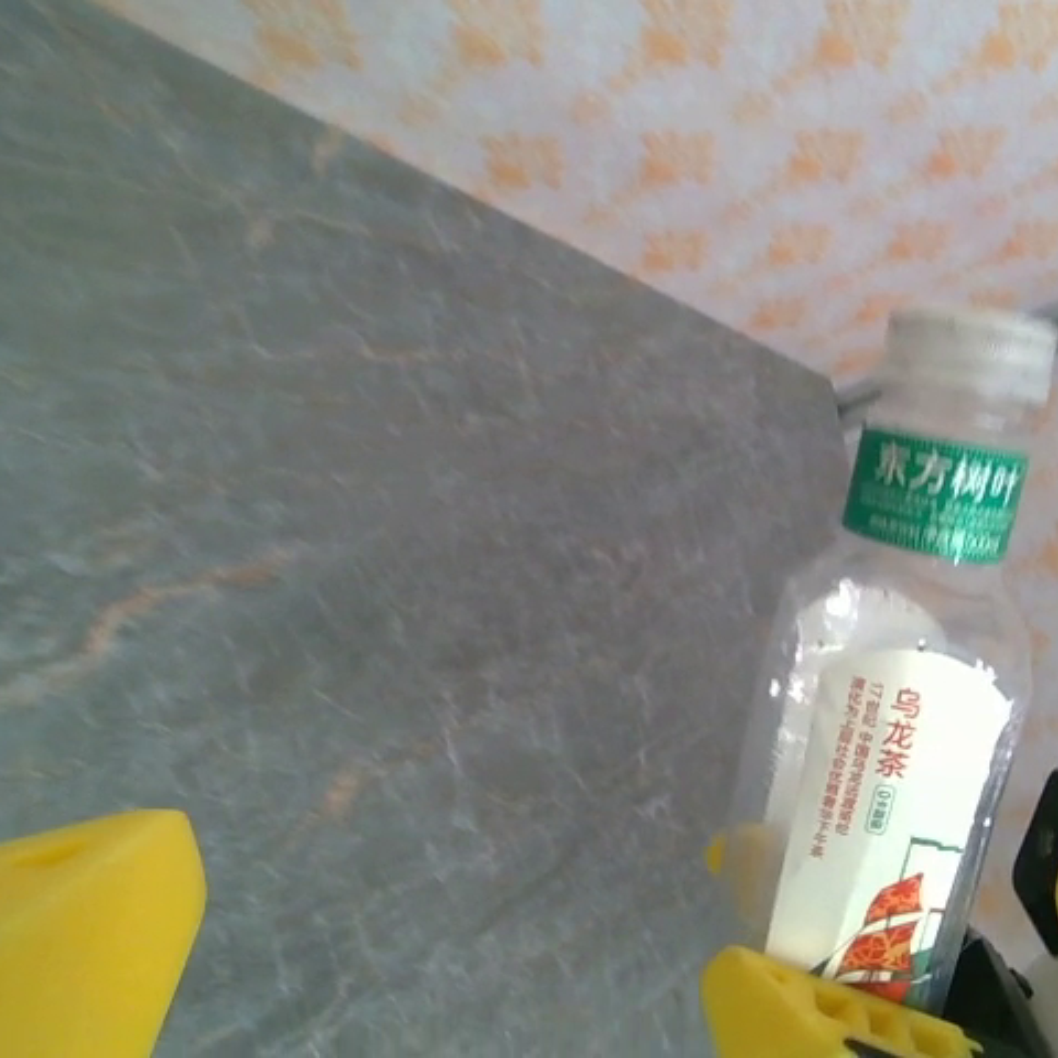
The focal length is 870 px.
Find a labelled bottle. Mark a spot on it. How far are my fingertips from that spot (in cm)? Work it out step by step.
Where the fingertips would meet: pixel (628, 851), depth ≈ 9.4 cm
Labelled bottle: pixel (895, 673), depth ≈ 19.7 cm
Ahead = object depth − fingertip depth = 19.7 − 9.4 = 10.3 cm
Right of the fingertips ≈ 6.2 cm
Down from the fingertips ≈ -0.2 cm
Distance = √(ahead² + right² + down²) = √(10.3² + 6.2² + (-0.2)²) = 12.0 cm
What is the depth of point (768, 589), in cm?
66.4
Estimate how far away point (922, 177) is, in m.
0.576
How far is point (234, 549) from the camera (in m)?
0.356
